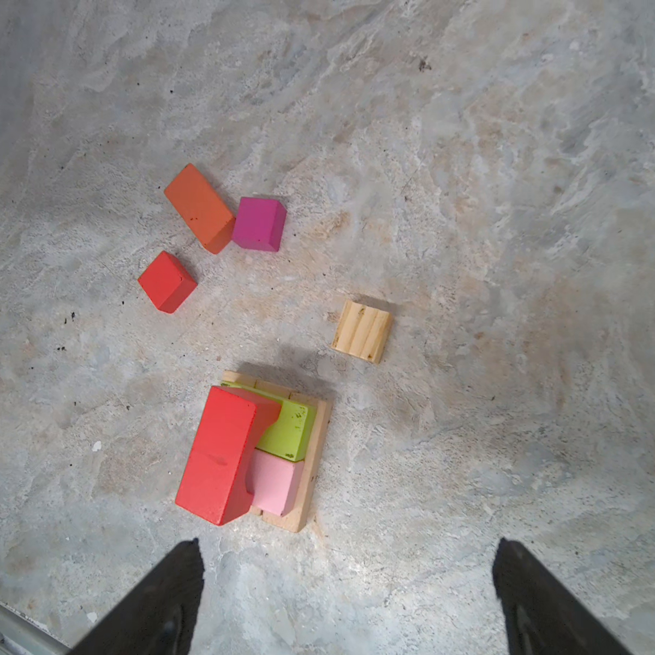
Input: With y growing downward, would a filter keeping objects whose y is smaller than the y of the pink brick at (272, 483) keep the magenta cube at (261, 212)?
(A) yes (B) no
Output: (A) yes
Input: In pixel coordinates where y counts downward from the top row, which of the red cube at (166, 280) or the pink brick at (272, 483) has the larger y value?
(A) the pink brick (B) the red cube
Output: (A) the pink brick
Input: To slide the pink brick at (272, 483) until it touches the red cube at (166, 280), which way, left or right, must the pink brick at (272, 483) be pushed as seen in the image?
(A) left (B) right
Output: (A) left
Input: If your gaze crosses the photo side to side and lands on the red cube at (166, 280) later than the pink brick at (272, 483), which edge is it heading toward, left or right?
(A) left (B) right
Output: (A) left
